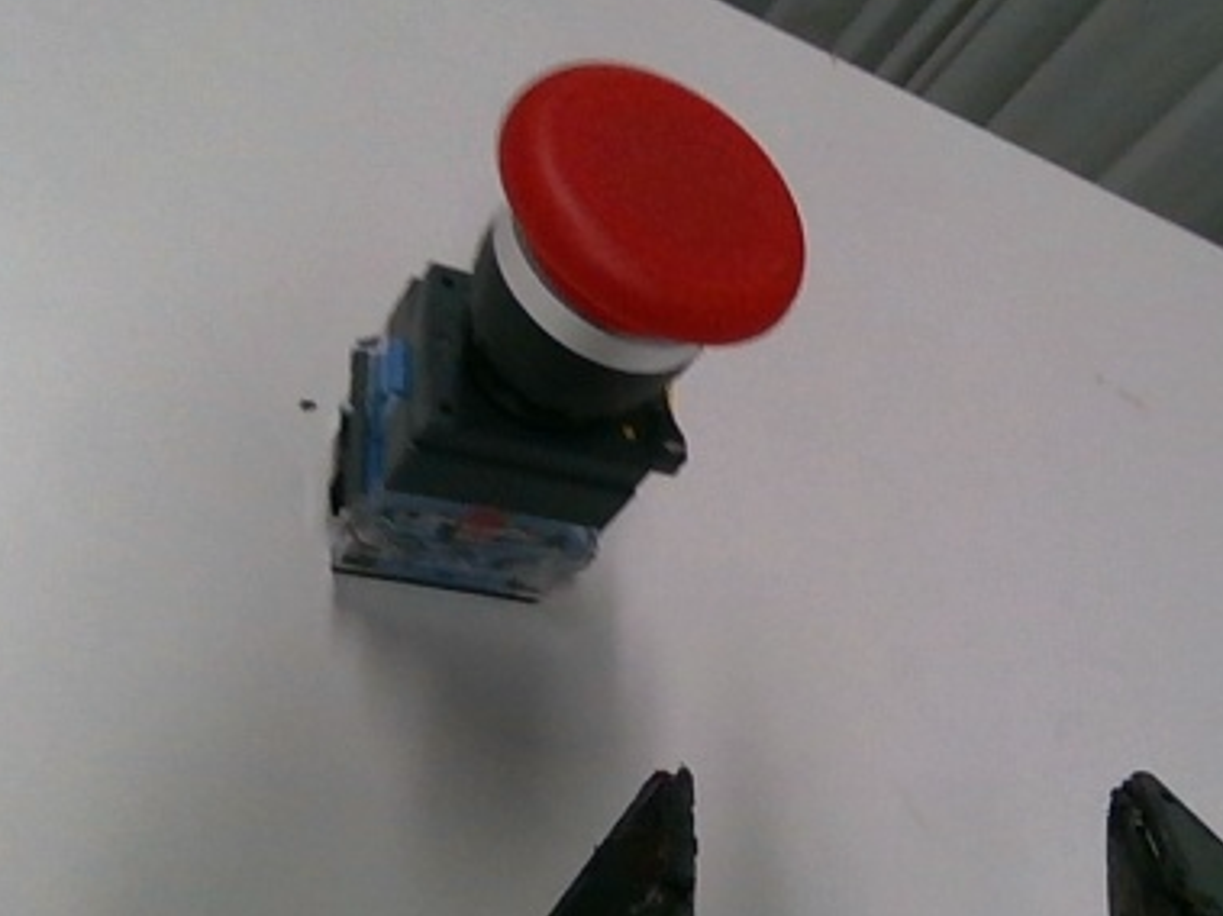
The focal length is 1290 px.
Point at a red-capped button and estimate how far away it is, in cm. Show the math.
Location: (663, 224)
Opposite edges: (529, 90), (766, 327)
Size in the image = sqrt((766 - 529)^2 + (327 - 90)^2) = 335 px
Real size ≈ 3.6 cm
Depth = focal length * real size / size in the image = 1290 * 3.6 / 335 = 13.9 cm
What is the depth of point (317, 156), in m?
0.21
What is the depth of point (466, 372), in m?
0.16
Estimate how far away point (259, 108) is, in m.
0.21
